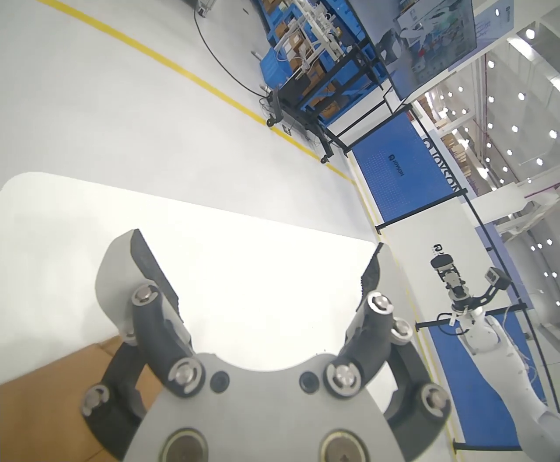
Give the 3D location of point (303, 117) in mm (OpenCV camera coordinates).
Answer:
(404, -1317, 2327)

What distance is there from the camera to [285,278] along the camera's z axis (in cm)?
40.0

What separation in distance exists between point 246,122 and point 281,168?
1.582 feet

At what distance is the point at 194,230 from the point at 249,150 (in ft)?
4.854

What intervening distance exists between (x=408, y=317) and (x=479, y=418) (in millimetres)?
3663

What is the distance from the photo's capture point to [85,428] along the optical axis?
0.142 metres

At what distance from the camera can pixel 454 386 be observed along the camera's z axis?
228.3 cm

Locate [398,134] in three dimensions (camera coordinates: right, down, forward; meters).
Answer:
(1.979, -1.518, 3.074)

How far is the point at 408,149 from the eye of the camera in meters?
2.952

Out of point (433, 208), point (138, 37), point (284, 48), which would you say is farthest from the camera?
point (284, 48)

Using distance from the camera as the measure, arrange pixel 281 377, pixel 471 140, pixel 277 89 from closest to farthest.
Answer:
pixel 281 377 → pixel 277 89 → pixel 471 140

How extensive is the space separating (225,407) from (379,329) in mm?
56

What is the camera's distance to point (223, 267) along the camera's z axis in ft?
1.008

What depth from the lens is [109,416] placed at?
6.1cm

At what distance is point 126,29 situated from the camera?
1.207 metres

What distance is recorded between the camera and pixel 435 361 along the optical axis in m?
2.487

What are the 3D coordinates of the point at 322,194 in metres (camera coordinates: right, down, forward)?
(0.594, -0.440, 2.255)

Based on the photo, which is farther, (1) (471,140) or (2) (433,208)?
(1) (471,140)

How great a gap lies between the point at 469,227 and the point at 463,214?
177 millimetres

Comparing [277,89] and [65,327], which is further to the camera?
[277,89]

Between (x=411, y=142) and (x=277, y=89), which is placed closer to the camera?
(x=277, y=89)

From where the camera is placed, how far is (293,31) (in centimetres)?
270.8

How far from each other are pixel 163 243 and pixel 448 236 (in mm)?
3256
